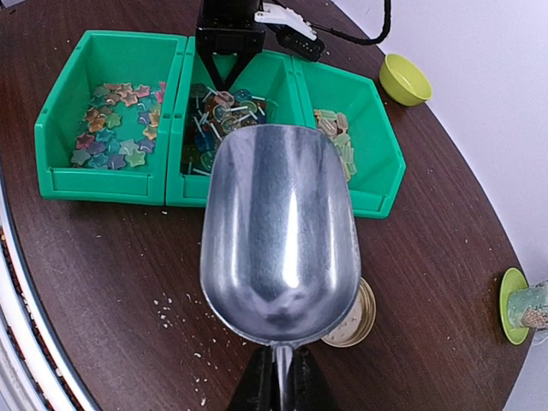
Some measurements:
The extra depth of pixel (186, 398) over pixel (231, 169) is 8.9 centimeters.
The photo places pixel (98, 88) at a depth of 28.7 centimeters.
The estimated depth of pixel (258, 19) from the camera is 24.6 centimeters.
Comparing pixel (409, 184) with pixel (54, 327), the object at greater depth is pixel (409, 184).
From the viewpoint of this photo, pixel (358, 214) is 30.8 centimeters away.
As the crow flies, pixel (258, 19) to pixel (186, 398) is 36.7 centimeters.
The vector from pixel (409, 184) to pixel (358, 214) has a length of 16.6 centimeters.
